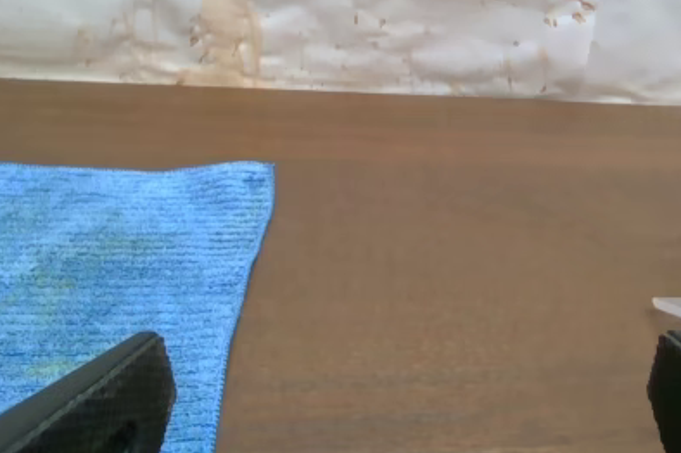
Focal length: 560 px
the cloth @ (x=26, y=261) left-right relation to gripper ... left
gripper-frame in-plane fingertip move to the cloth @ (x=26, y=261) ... 24.3 cm left, then 13.7 cm down
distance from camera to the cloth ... 34.5 cm
